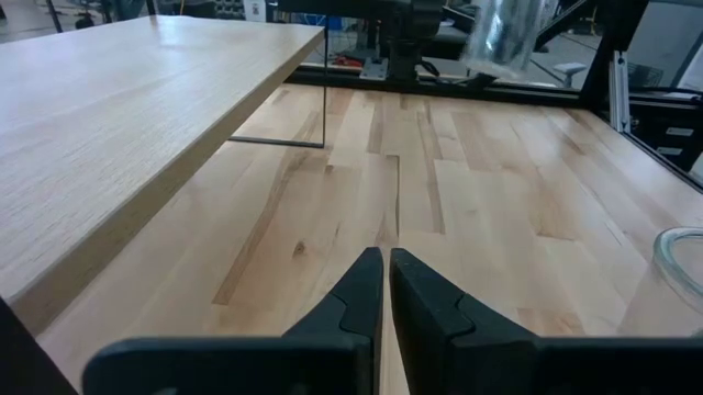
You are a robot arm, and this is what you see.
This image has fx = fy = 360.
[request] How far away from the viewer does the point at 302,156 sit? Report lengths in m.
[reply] Close to 0.435 m.
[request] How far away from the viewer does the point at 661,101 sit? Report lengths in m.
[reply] Close to 0.643 m.
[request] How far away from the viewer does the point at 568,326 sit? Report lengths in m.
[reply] Close to 0.242 m.
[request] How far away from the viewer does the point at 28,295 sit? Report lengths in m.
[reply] Close to 0.073 m.
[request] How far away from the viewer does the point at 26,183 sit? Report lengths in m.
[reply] Close to 0.104 m.
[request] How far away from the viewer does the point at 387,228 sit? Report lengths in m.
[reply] Close to 0.321 m.
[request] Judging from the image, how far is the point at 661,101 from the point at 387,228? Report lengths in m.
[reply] Close to 0.655 m.
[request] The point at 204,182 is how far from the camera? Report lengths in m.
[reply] The point at 204,182 sits about 0.372 m away.
